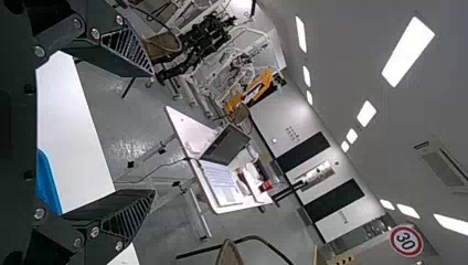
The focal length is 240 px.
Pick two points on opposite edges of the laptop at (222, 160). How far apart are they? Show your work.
Physical size ~ 36.3 cm
Edge pixels: (218, 204), (227, 126)
Size in the image = sqrt((227 - 218)**2 + (204 - 126)**2) = 79 px
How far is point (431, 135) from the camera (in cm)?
323.4
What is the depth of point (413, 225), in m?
6.506
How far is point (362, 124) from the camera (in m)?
5.338
